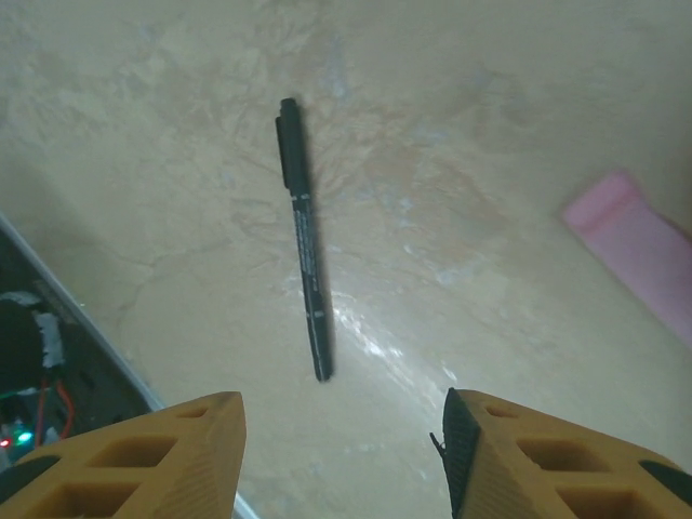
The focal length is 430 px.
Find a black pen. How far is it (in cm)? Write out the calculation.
Position in the image: (289, 127)
Edge pixels: (286, 98), (323, 380)
Size in the image = sqrt((323 - 286)^2 + (380 - 98)^2) = 284 px
Real size ≈ 14.1 cm
Depth = focal length * real size / size in the image = 430 * 14.1 / 284 = 21.3 cm
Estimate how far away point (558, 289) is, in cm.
17.6
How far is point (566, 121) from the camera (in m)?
0.170
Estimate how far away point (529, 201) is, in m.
0.177
